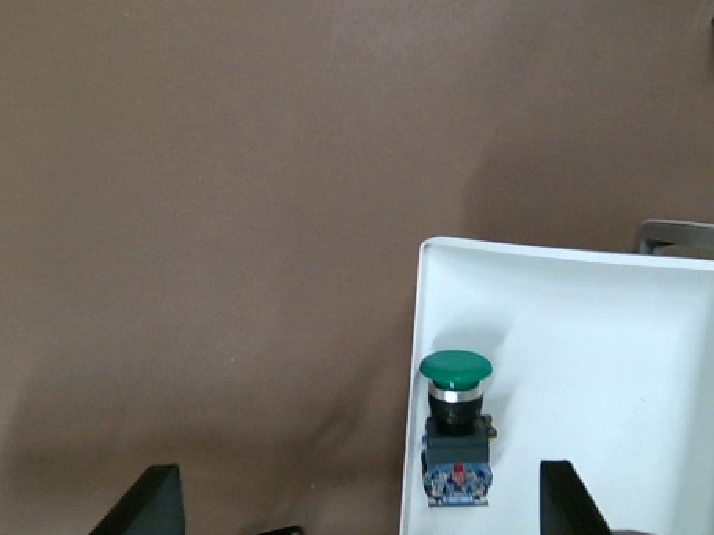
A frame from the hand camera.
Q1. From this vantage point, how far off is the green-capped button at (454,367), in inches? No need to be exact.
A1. 12 inches

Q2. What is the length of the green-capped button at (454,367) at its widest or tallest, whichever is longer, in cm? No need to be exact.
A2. 4 centimetres

